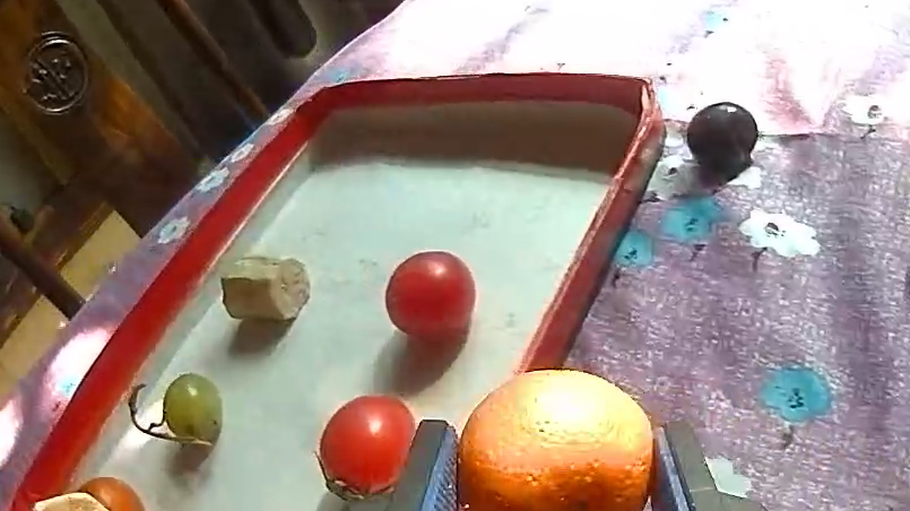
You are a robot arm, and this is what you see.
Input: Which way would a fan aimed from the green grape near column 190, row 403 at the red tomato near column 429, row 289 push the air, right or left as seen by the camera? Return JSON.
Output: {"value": "right"}
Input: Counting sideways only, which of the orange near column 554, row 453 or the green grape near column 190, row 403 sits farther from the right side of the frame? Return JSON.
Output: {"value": "the green grape"}
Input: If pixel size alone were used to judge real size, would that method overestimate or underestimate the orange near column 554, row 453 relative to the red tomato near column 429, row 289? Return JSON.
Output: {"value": "overestimate"}
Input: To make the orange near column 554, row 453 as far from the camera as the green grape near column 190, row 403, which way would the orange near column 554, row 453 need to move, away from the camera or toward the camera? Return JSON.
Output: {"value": "away from the camera"}
